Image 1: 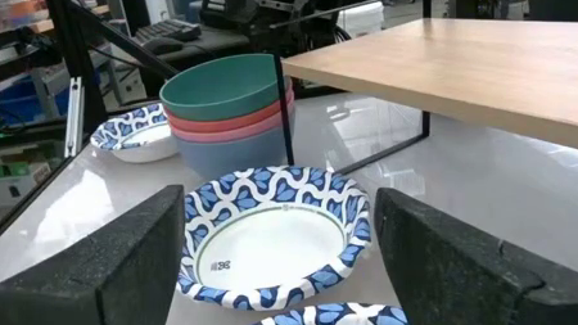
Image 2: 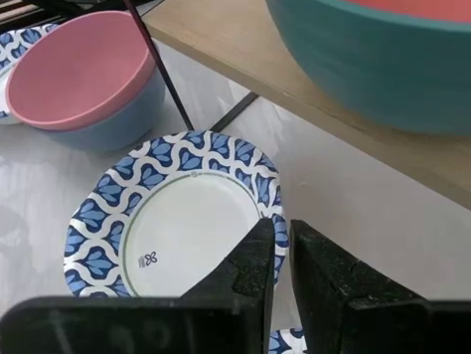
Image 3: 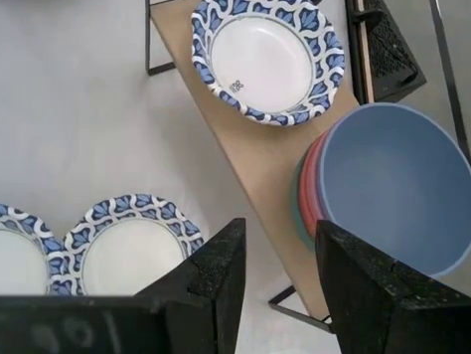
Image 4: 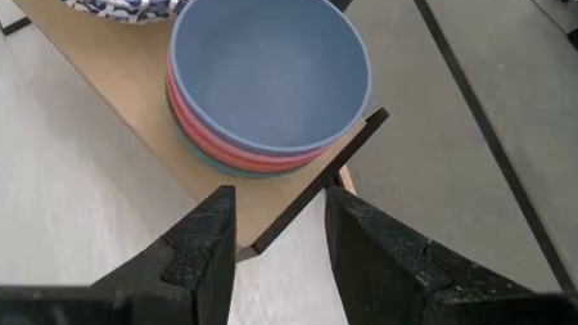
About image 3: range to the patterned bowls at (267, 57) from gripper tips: 32 cm
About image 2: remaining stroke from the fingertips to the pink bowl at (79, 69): 29 cm
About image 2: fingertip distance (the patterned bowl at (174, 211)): 21 cm
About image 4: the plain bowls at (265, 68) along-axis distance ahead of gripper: 25 cm
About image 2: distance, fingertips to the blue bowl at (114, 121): 24 cm
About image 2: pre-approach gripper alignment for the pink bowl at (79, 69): left: 21 cm; up: 4 cm
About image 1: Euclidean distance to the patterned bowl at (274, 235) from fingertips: 28 cm
